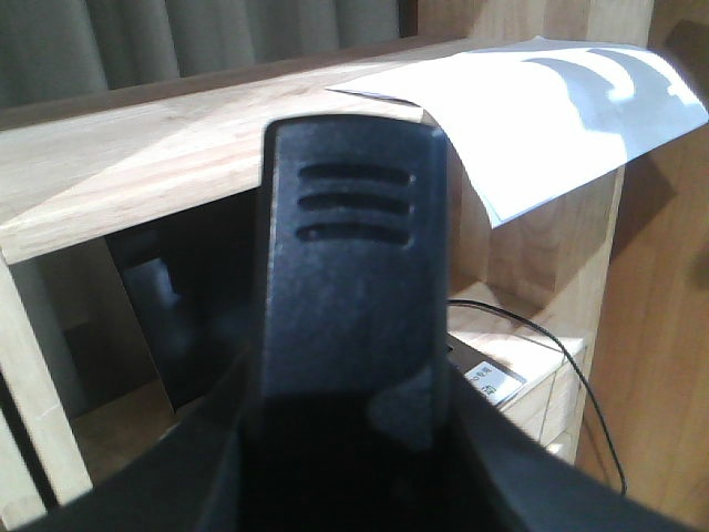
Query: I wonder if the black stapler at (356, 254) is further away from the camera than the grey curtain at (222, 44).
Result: No
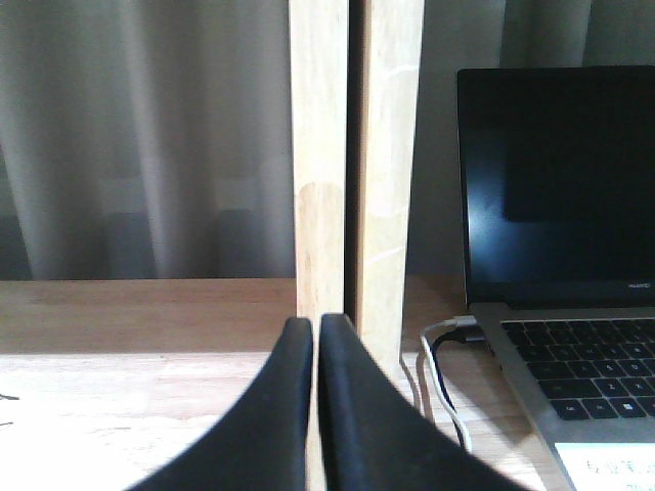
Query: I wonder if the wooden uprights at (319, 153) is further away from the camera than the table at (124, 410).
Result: No
